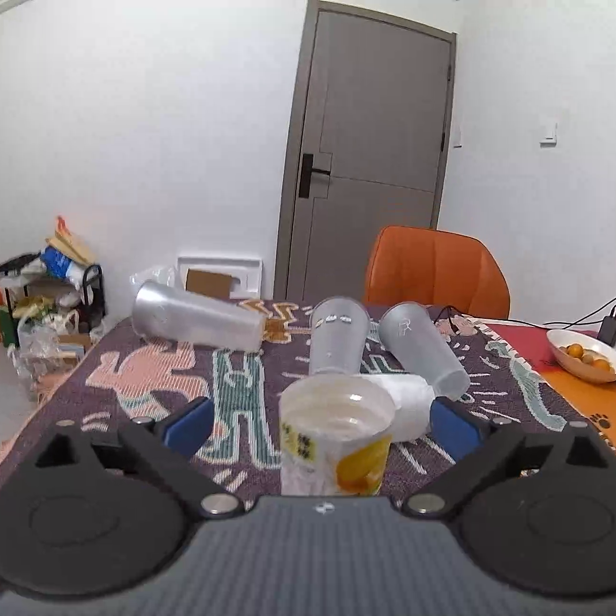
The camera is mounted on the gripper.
How wide is the plain frosted cup near <170, 313> where the fingers would close on it? Round it.
7 centimetres
Okay, the patterned cloth near <128, 377> versus the plain frosted cup near <170, 313>: which one's closer to the camera?
the patterned cloth
